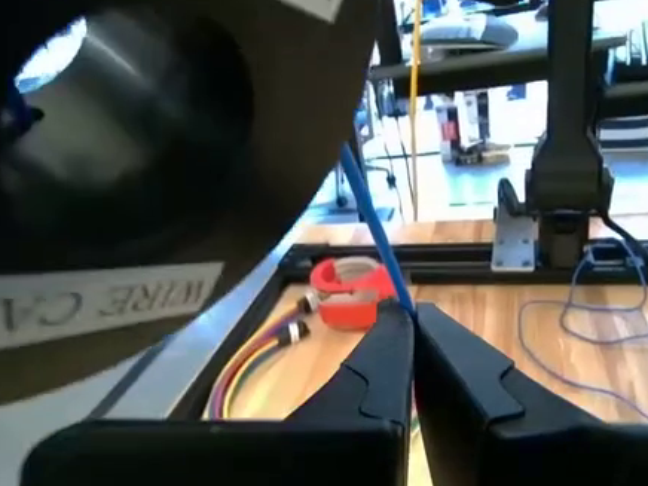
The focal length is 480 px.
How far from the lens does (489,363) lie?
0.238 feet

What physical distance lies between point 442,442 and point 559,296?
452mm

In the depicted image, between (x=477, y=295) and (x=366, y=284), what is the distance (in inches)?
4.72

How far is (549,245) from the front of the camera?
1.625ft

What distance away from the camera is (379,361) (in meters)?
0.075

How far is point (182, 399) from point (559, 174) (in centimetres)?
42.9

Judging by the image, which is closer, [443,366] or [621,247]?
[443,366]

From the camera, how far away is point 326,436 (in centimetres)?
3.5

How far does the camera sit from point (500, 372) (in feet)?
0.228

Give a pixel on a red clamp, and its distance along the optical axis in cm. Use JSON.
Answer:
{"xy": [352, 290], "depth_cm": 49.8}

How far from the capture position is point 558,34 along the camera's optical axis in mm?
418

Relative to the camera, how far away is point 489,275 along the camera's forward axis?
1.679ft

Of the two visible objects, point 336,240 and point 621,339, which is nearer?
point 621,339

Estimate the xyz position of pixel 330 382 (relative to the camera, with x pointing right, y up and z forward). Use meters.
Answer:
(0.001, -0.020, 0.070)

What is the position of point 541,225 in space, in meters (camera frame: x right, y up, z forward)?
(0.231, 0.019, 0.495)

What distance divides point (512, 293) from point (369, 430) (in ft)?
1.618

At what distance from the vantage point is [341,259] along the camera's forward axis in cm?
54.0

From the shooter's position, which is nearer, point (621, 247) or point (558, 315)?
point (558, 315)
